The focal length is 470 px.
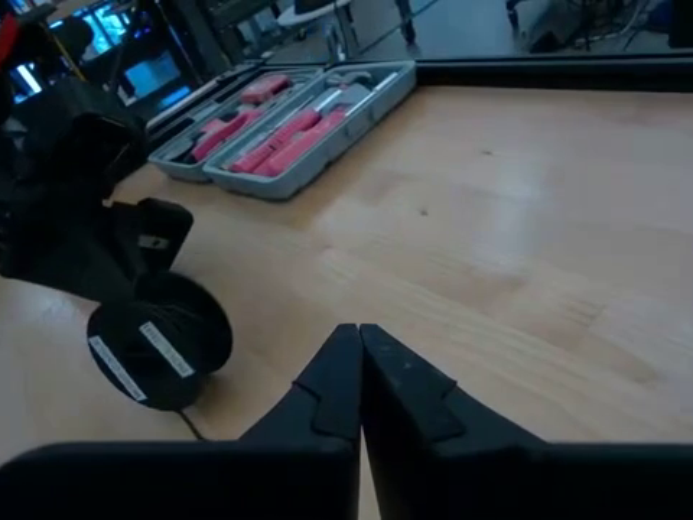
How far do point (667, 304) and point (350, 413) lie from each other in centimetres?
19.6

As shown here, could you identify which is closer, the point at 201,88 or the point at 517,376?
the point at 517,376

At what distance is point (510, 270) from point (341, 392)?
0.199m

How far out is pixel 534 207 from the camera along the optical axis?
11.04 inches

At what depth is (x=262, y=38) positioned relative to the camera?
2607 mm

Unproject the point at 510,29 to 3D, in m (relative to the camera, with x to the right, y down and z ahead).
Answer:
(0.874, -1.235, 2.573)

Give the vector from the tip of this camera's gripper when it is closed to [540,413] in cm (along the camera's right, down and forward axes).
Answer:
(7.3, 4.2, 8.0)

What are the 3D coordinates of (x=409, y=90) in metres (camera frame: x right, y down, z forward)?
(0.059, -0.162, 0.453)

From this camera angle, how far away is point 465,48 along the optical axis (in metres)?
2.612

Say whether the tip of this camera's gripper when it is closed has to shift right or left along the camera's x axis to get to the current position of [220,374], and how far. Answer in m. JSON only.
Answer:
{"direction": "left", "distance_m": 0.076}

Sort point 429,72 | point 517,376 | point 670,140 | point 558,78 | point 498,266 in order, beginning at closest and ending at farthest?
point 517,376 < point 498,266 < point 670,140 < point 558,78 < point 429,72

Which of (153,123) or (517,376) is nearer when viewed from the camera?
(517,376)

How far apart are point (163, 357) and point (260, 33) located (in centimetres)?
273.5

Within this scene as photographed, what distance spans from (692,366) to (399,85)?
1.098ft

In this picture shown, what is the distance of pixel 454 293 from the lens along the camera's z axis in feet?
0.825

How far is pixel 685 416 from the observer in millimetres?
172

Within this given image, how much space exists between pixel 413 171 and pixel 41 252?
25.3cm

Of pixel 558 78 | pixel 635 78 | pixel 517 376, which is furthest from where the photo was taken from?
pixel 558 78

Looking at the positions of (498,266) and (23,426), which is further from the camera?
(23,426)

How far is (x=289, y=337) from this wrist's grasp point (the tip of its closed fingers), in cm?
16.5

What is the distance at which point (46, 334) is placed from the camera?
36.6 cm

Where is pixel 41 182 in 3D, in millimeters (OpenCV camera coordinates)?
(-171, -43, 250)

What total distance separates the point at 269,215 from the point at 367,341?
11.83 inches

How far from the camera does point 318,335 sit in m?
0.262

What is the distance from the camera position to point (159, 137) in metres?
0.596

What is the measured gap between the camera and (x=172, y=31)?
7.504 feet

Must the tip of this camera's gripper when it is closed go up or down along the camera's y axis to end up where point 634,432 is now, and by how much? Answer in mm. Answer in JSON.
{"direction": "down", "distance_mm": 43}
